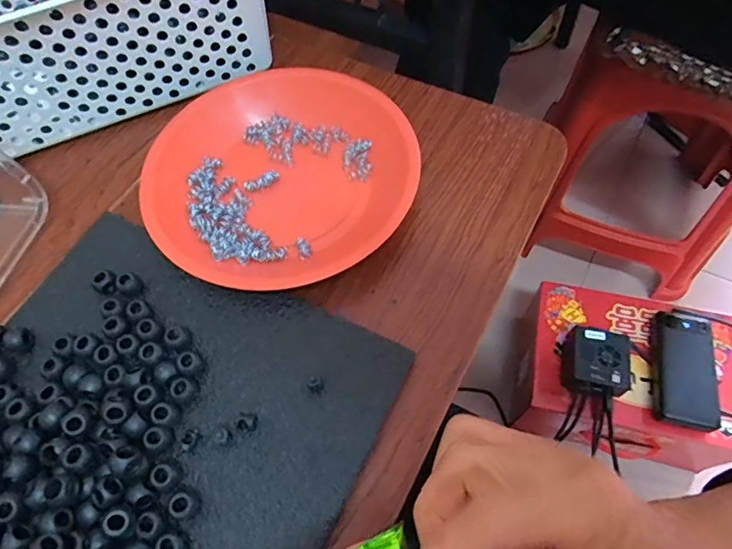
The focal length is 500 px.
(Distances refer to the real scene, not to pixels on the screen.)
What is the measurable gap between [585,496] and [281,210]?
0.269m

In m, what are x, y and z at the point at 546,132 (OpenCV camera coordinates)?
(0.143, -0.112, 0.393)

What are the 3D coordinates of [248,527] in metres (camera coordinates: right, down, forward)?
(-0.062, 0.133, 0.262)

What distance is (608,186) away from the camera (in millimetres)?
1023

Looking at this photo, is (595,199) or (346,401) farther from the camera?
(595,199)

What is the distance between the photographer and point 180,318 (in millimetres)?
322

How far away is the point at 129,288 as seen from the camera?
0.329m

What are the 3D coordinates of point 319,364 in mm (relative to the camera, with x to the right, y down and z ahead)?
(-28, 54, 301)

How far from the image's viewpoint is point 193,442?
283 mm

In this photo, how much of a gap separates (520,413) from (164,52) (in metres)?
0.703

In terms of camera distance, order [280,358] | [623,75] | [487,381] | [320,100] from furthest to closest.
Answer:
[487,381]
[623,75]
[320,100]
[280,358]

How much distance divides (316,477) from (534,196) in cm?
24.4

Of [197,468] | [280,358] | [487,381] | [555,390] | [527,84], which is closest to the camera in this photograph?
[197,468]

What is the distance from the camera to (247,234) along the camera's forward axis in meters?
0.353

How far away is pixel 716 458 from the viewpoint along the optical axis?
0.721m

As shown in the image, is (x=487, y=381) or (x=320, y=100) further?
(x=487, y=381)

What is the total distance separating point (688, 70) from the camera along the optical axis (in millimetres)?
550

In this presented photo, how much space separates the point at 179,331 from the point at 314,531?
142 millimetres

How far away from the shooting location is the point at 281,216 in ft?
1.200

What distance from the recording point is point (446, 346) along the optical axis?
31.4 centimetres

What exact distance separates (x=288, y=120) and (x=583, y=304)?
21.09 inches

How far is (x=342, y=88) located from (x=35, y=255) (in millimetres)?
261
